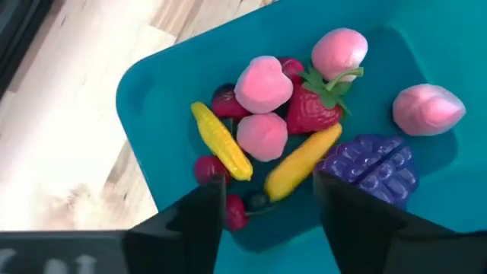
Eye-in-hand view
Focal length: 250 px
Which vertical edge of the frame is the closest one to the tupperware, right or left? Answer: left
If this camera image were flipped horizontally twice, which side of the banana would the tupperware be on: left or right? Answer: left
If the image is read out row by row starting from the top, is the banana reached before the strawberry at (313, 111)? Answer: no
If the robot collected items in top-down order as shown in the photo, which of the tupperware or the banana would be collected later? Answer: the banana
